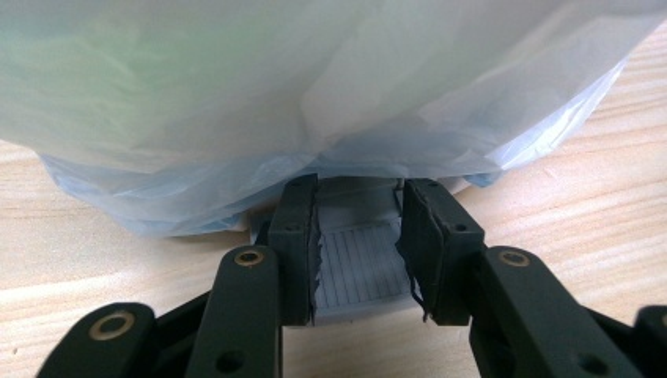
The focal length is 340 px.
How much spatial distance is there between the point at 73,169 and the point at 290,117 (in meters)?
0.05

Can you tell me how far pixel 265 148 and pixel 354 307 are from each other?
0.05 meters

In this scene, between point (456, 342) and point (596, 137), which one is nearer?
point (456, 342)

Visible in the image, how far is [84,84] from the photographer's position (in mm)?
64

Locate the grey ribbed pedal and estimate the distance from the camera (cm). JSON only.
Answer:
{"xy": [357, 273], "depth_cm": 9.8}

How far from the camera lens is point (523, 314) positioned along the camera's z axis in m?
0.05

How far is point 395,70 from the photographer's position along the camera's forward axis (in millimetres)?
71

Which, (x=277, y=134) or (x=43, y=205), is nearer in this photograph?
(x=277, y=134)

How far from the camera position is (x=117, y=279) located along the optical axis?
0.12 m

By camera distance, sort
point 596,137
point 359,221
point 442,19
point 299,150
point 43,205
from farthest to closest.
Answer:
point 596,137, point 43,205, point 359,221, point 299,150, point 442,19

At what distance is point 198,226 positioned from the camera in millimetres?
101

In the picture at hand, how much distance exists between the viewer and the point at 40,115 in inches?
2.66

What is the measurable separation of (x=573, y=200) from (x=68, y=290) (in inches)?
7.49

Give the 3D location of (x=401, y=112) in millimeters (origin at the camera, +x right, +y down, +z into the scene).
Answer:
(16, -18, 79)

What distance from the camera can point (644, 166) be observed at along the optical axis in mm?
149

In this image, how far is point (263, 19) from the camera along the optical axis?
0.194ft

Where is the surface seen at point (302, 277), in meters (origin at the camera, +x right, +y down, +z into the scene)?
(-0.007, 0.019, 0.075)

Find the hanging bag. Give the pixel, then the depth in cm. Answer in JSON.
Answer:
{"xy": [315, 81], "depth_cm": 7.1}

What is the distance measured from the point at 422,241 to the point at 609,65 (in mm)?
65
